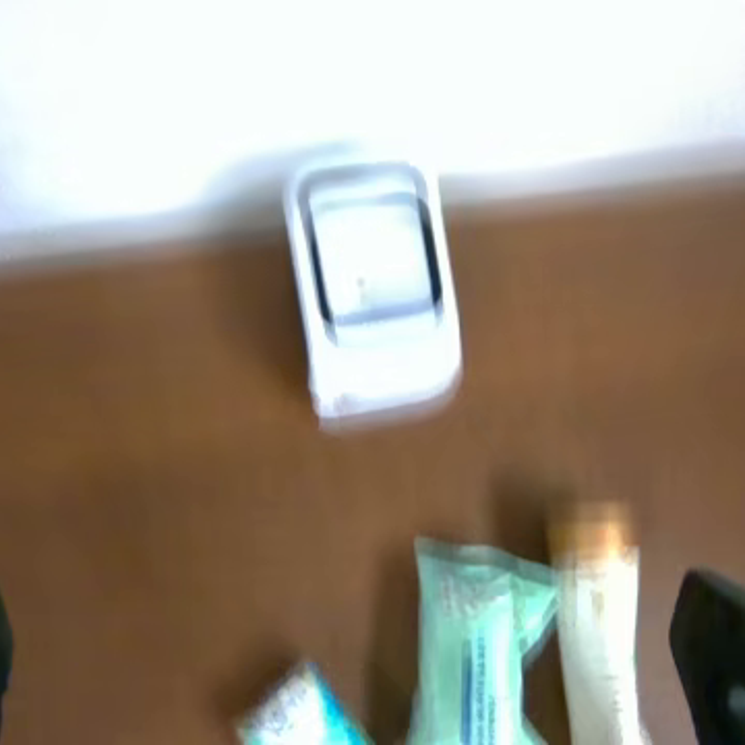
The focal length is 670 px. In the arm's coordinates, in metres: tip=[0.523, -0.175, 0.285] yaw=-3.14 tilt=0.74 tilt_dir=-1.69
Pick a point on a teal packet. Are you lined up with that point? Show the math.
Teal packet: at (489, 590)
Going straight down, the gripper lands at: (282, 576)
Error right in the picture ~ 0.106 m
Error up in the picture ~ -0.006 m
Picture right, in the arm's axes = (cos(yaw), sin(yaw)) = (cos(-3.14), sin(-3.14)) = (-1.000, -0.002)
Picture up, in the arm's axes = (-sin(yaw), cos(yaw)) = (0.002, -1.000)
Move = error right * picture right + error up * picture up = 0.106 * (-1.000, -0.002) + (-0.006) * (0.002, -1.000) = (-0.106, 0.006) m
Goal = tip + move = (0.523, -0.175) + (-0.106, 0.006) = (0.417, -0.169) m
Distance to move = sqrt((-0.106)**2 + 0.006**2) = 0.106 m
Lined up (within 0.02 m)? 0.106 >= 0.02, so no
